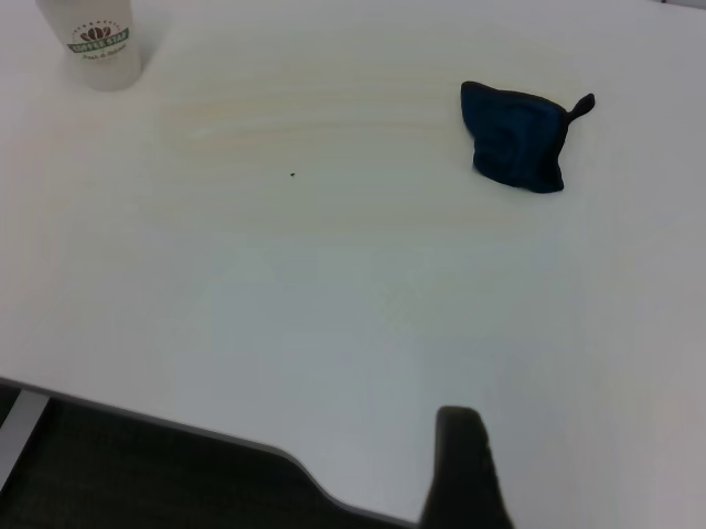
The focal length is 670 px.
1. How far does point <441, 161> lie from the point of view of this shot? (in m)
0.612 meters
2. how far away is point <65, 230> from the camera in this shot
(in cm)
57.7 centimeters
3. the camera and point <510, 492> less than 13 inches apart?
No
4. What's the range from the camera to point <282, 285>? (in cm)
54.4 centimeters
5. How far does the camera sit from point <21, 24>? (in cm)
72.2 centimeters
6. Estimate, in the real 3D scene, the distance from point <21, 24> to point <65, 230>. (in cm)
29.1 centimeters
